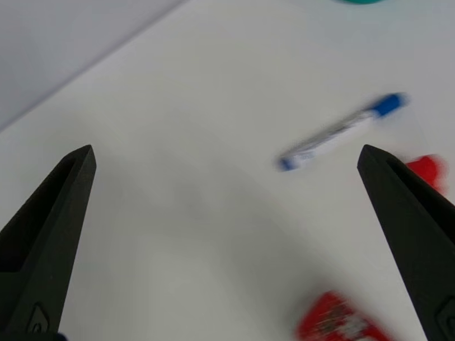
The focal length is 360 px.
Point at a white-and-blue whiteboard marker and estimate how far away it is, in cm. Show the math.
Location: (354, 125)
Endpoints: (279, 167), (403, 98)
Span in pixels = √((403 - 279)² + (167 - 98)²) = 142 px
Actual span ≈ 14.7 cm
Distance from the camera = focal length × actual span / span in pixels = 360 × 14.7 / 142 = 37.3 cm
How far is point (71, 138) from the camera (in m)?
0.43
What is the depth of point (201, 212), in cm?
37.3
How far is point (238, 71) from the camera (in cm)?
43.6
